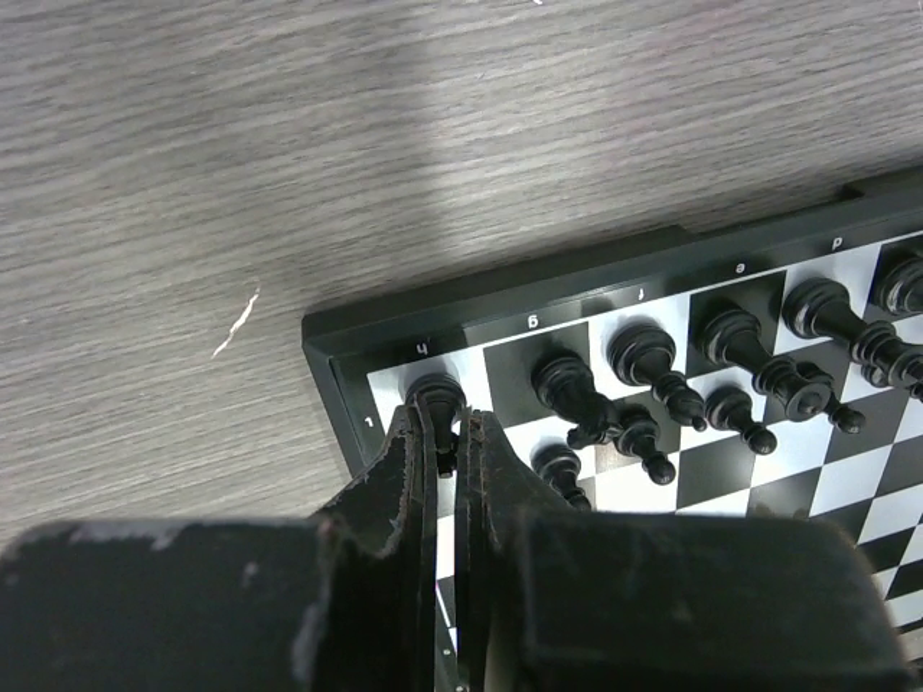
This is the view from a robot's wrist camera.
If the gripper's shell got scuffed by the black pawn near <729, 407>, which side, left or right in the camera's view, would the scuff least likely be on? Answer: Left.
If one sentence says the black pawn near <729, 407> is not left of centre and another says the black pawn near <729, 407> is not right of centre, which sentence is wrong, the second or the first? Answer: The second.
